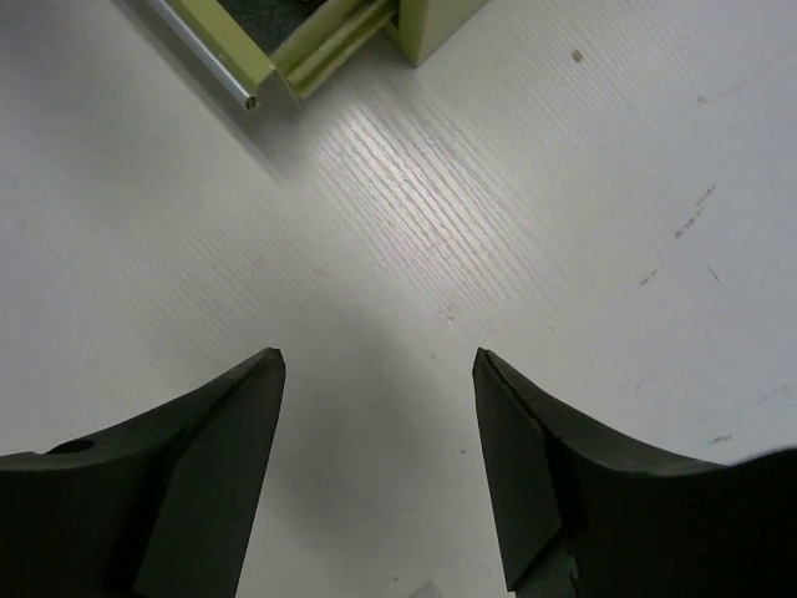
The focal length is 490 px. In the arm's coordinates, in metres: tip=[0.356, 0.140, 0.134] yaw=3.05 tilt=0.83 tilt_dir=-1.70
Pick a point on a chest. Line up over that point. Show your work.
Chest: at (429, 21)
Going straight down, the gripper lands at: (377, 324)
Offset right in the image ≈ 0.021 m
Offset up in the image ≈ 0.139 m
Image right, in the arm's axes = (cos(yaw), sin(yaw)) = (cos(3.05), sin(3.05)) = (-0.996, 0.091)
Image up, in the arm's axes = (-sin(yaw), cos(yaw)) = (-0.091, -0.996)
Move = offset right * image right + offset up * image up = 0.021 * (-0.996, 0.091) + 0.139 * (-0.091, -0.996) = (-0.034, -0.137) m
Target = tip + move = (0.356, 0.140) + (-0.034, -0.137) = (0.322, 0.003) m
Length of the move = sqrt((-0.034)^2 + (-0.137)^2) = 0.141 m
Already lined up (within 0.02 m)? 0.141 >= 0.02, so no
